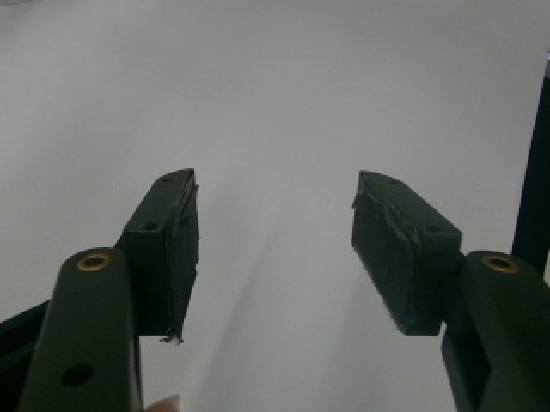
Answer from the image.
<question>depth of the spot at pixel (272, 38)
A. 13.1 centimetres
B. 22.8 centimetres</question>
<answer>B.</answer>
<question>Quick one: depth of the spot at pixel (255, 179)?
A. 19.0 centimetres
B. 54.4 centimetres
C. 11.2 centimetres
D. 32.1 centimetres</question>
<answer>A.</answer>
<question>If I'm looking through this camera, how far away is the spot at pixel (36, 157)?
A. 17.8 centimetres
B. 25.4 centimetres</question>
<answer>A.</answer>
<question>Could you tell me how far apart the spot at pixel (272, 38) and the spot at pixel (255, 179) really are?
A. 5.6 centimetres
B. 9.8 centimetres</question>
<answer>B.</answer>
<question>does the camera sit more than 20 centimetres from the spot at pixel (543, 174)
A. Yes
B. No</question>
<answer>A.</answer>
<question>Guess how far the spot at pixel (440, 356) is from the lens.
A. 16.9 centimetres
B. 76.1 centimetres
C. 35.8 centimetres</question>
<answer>A.</answer>
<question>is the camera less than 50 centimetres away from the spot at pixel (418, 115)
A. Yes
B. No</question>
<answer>A.</answer>
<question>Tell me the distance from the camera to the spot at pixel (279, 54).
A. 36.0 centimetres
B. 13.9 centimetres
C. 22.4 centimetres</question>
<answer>C.</answer>
